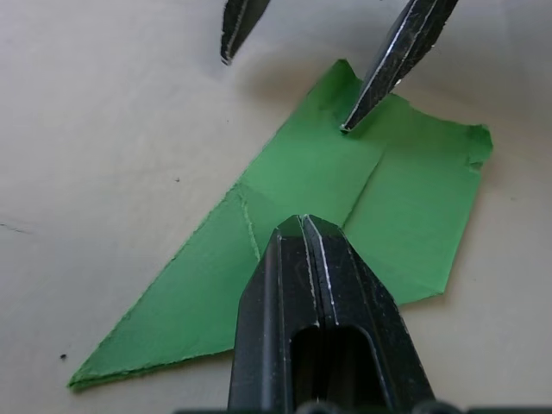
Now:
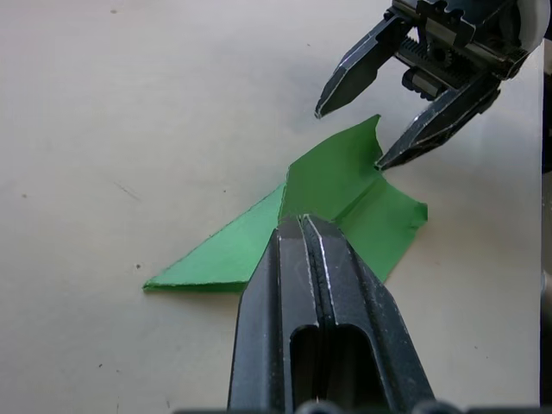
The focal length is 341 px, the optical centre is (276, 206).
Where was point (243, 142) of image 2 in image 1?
[173, 96]
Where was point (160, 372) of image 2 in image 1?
out of view
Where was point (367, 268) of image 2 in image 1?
on the gripper
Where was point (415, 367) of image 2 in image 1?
on the gripper
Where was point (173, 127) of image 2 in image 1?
[53, 99]
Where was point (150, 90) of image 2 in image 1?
[0, 50]
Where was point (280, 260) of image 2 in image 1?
on the gripper
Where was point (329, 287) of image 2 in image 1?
on the gripper
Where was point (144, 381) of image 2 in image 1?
out of view
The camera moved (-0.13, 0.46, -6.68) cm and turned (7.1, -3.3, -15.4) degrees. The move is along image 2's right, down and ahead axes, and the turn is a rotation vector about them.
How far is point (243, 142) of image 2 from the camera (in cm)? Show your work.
Match in image 1: (173, 96)
Lens distortion: small
With the camera's turn undone = (173, 96) rotated by (-7.1, 3.3, 15.4) degrees = (223, 122)
Shift in x = 223 − 243 = -20 px
Pixels from centre = 223 − 276 = -53 px
Depth = (focal length × move right − pixels from centre × move ahead) ÷ shift = (341 × (-0.13) − (-53) × (-6.68)) ÷ (-20) = (-44.33 − 354.04) ÷ (-20) = -398.37 ÷ (-20) = 19.9 cm
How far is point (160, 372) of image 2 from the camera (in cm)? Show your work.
Match in image 1: out of view, so can't triangulate
Estimated depth ≈ 12.2 cm
